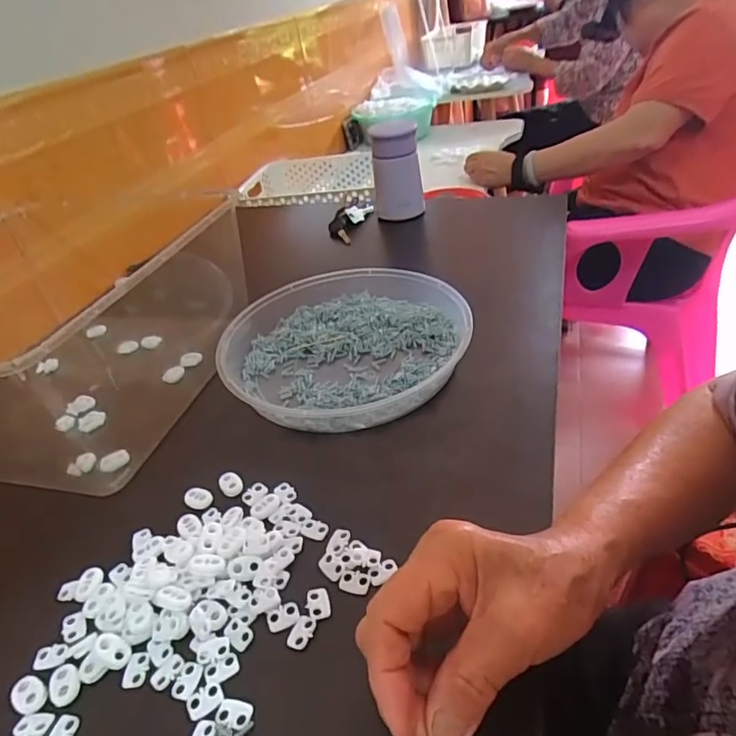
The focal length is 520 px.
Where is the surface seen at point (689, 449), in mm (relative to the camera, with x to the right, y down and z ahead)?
(190, 48, 309)

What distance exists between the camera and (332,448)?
16.42 inches

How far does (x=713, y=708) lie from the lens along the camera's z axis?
27.4 centimetres

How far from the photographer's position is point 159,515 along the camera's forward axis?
38.2cm

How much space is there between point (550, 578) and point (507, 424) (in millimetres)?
210

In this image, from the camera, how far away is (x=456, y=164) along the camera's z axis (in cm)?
133.8

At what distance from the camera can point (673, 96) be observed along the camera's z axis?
982 millimetres

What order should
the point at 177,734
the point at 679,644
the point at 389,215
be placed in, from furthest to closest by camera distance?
the point at 389,215 → the point at 679,644 → the point at 177,734

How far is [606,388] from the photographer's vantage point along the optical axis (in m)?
1.639

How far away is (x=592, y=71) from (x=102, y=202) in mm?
1541

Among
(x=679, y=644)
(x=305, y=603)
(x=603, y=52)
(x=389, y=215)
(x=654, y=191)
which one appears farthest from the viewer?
(x=603, y=52)

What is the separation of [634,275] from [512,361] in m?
0.718

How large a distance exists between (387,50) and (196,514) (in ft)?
7.607

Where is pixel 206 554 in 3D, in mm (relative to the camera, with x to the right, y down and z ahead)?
(-105, 121, 339)

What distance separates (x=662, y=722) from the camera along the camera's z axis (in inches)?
12.09

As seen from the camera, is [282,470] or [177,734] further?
[282,470]

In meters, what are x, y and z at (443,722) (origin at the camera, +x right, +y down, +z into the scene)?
(0.031, 0.144, 0.211)

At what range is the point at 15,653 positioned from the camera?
1.033ft

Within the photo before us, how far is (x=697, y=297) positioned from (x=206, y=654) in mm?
1216

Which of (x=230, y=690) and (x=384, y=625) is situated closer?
(x=384, y=625)

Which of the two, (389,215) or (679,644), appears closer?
(679,644)

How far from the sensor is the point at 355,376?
1.584 feet

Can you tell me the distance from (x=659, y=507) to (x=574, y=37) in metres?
2.361
